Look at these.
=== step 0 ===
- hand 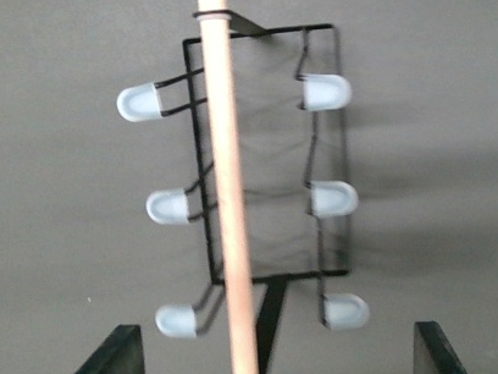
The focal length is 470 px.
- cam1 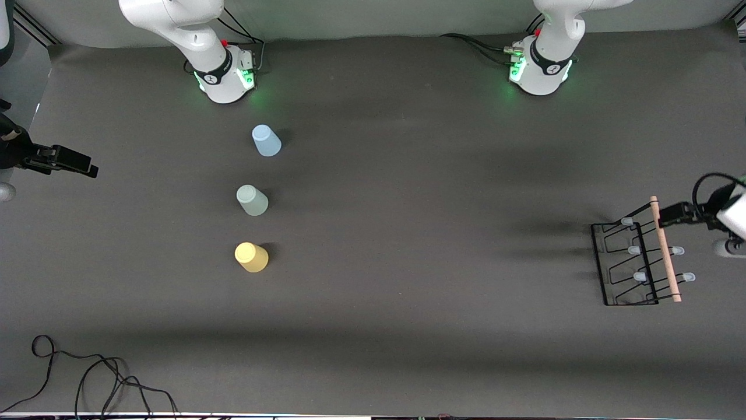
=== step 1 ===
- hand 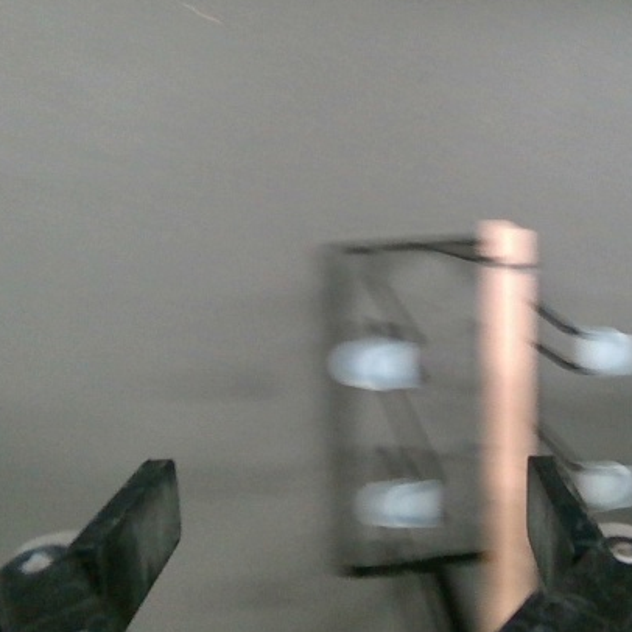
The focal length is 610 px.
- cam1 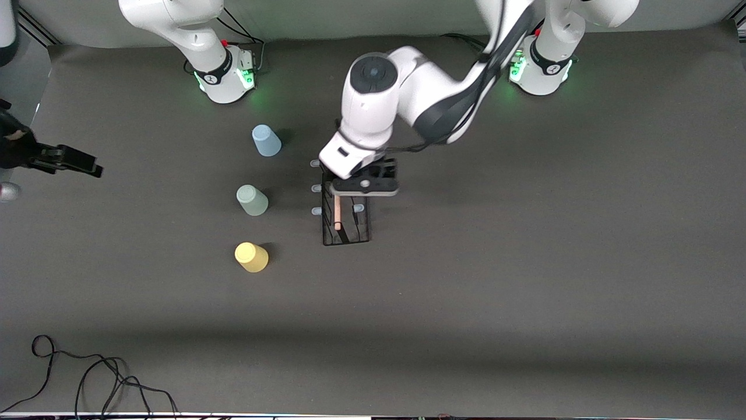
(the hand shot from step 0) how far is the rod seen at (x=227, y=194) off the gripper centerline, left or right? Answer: Approximately 3.4 centimetres to the left.
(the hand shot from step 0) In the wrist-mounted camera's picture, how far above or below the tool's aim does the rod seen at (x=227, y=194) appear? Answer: A correction of 4.5 centimetres up.
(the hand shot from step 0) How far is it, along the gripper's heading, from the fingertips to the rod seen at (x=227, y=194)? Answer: That'd be 9.1 centimetres.
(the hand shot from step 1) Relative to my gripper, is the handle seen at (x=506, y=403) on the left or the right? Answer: For the handle seen at (x=506, y=403), it's right.
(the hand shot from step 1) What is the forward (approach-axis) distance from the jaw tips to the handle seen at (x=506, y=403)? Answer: Roughly 9.2 centimetres.
